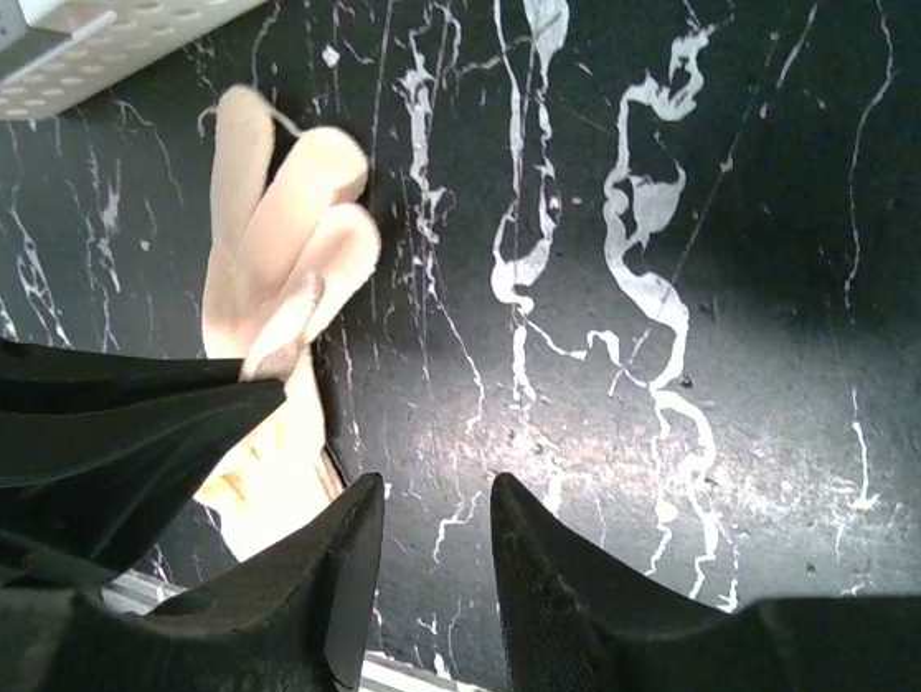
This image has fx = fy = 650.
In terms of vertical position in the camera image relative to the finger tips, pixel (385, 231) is further up.
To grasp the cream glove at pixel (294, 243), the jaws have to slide left.
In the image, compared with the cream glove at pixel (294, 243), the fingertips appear lower.
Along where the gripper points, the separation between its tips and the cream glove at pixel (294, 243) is 0.122 meters.
